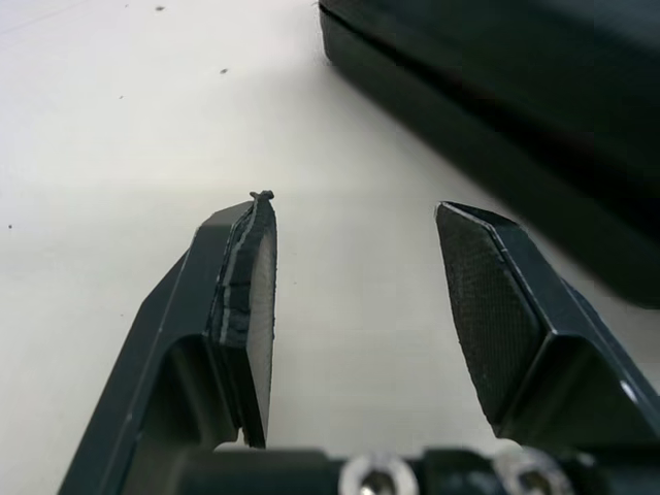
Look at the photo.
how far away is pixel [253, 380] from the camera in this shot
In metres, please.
About 0.060 m.

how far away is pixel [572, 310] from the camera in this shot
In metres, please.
About 0.060 m.

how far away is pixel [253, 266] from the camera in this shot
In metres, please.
About 0.065 m.

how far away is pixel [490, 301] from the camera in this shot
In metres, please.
About 0.070 m.

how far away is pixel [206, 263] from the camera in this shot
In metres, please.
About 0.065 m.

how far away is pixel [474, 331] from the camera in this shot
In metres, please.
About 0.078 m.

